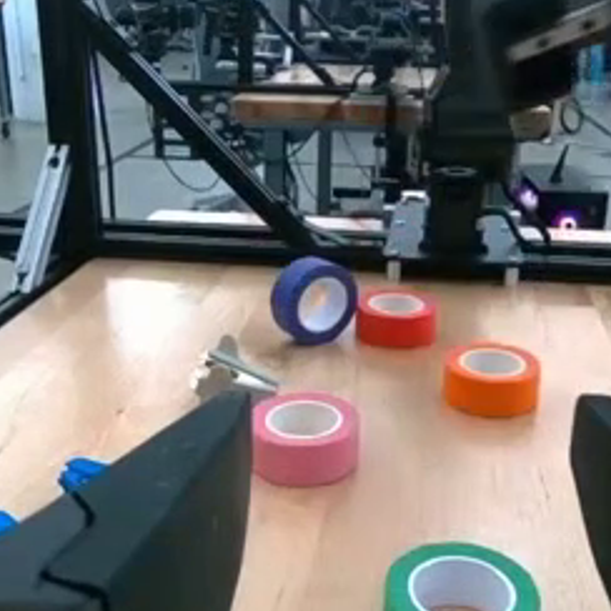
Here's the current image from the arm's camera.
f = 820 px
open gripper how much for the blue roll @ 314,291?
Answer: 6.2 centimeters
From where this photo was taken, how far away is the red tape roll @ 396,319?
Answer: 59.5 centimeters
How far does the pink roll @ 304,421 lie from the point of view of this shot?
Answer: 45.9 centimeters
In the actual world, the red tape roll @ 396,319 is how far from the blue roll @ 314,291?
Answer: 7.7 centimeters
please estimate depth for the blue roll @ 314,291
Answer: 63.6 centimeters
